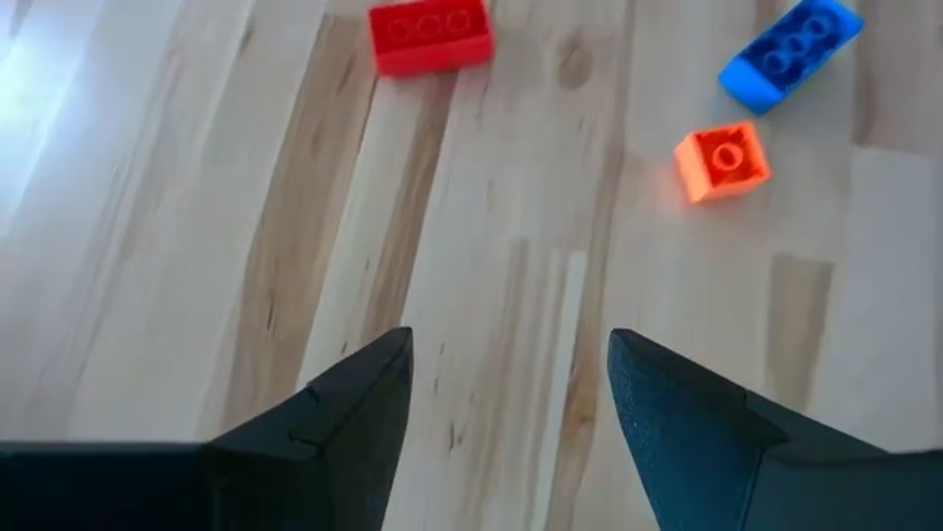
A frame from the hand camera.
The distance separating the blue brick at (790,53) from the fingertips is 24.7 cm.
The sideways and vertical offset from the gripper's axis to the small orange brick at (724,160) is 11.6 cm right and 2.6 cm up.
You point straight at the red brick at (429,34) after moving 3.5 cm left and 8.7 cm up.
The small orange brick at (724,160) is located 19.0 cm from the end effector's fingertips.
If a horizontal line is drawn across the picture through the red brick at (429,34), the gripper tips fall below it.
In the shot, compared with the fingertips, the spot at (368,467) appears lower.
